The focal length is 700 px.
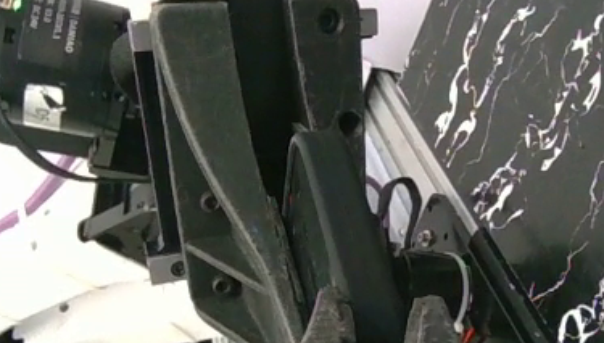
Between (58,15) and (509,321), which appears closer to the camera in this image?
(58,15)

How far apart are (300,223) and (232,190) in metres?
0.03

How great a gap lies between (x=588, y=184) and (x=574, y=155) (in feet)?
0.09

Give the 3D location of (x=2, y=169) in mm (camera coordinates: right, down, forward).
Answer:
(-290, 1, 753)

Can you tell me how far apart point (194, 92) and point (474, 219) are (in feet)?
1.22

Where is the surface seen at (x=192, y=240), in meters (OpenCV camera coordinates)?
(-0.032, 0.022, 0.223)

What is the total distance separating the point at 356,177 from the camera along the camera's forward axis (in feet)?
0.52

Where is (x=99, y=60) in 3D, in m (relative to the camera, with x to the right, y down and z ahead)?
(-0.082, -0.045, 0.313)

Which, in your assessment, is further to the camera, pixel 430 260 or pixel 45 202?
pixel 430 260

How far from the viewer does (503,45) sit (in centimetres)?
54.0

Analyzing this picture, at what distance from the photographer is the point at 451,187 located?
58.0cm

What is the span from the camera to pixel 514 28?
1.731 ft

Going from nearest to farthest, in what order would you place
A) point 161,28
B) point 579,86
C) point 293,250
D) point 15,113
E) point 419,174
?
point 293,250, point 161,28, point 15,113, point 579,86, point 419,174

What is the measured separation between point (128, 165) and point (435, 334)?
0.24 meters

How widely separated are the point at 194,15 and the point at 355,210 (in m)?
0.10

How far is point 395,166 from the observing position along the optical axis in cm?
69.7

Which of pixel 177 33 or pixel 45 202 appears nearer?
pixel 177 33

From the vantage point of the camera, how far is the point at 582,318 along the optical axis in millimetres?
398

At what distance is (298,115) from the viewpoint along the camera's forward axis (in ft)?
0.75

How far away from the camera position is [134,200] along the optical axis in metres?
0.36

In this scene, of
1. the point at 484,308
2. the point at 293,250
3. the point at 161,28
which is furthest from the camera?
the point at 484,308

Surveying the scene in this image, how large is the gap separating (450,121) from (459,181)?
0.06 metres

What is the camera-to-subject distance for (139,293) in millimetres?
475
